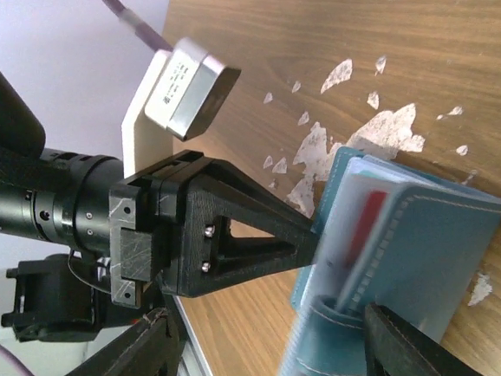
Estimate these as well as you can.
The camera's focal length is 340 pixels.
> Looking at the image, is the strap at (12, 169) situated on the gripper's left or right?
left
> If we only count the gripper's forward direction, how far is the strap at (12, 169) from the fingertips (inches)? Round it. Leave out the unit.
3
